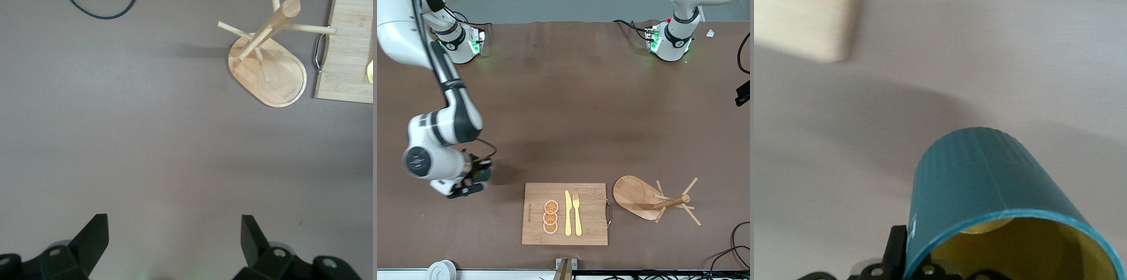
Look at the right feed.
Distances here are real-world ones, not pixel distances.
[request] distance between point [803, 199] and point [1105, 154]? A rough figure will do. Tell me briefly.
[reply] distance from point [803, 199] to point [1105, 154] is roughly 281 mm
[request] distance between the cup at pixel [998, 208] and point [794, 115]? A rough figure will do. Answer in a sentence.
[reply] distance from the cup at pixel [998, 208] to point [794, 115] is roughly 242 mm
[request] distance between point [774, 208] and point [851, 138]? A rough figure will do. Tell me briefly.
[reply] distance from point [774, 208] to point [851, 138] is roughly 120 mm
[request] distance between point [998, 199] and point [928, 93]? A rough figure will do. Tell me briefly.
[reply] distance from point [998, 199] to point [928, 93] is roughly 169 mm
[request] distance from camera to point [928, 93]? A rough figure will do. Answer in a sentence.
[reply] From the viewpoint of this photo, point [928, 93] is 274 mm away.
